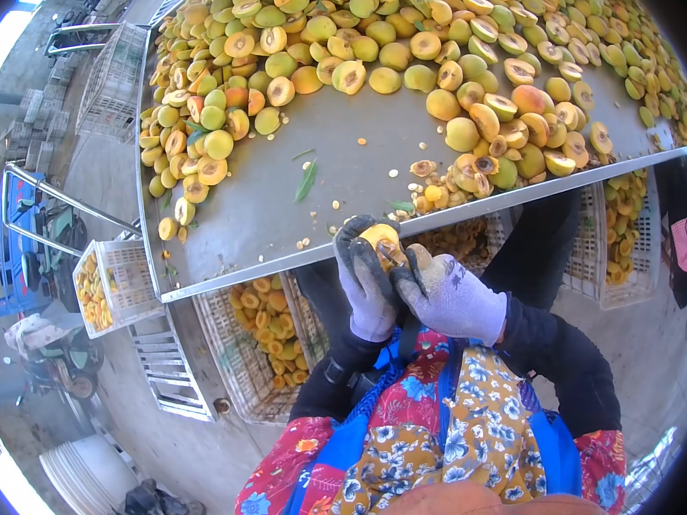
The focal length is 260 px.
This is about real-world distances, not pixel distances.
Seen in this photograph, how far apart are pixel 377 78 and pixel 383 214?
0.826 feet

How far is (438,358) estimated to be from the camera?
0.344 meters

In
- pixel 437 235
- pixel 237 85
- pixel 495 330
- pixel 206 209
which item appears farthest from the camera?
pixel 437 235

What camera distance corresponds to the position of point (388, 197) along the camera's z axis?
43.2 cm

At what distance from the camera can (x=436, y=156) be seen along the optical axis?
407 millimetres

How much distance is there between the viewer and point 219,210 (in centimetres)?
52.2

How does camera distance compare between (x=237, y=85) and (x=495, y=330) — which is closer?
(x=495, y=330)

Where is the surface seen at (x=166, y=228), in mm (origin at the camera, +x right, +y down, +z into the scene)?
(-428, -70, 532)

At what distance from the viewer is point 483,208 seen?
0.348m

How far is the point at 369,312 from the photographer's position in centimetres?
28.0

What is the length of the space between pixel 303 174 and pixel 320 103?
151 mm

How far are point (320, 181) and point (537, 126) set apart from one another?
411 mm

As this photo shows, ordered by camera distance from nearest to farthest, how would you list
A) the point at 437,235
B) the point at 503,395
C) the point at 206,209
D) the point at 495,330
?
the point at 503,395
the point at 495,330
the point at 206,209
the point at 437,235

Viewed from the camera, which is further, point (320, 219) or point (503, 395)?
point (320, 219)

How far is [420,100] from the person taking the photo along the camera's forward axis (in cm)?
40.1

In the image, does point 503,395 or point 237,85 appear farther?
point 237,85

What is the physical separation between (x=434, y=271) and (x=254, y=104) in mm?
457

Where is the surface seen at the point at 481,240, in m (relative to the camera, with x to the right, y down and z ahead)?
(0.411, -0.049, 0.705)

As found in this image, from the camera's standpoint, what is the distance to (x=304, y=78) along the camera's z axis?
0.420 meters

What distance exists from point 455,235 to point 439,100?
1.348ft

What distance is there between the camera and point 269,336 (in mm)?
882

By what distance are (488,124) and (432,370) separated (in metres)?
0.375

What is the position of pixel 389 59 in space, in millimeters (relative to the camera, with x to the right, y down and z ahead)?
(90, -364, 379)
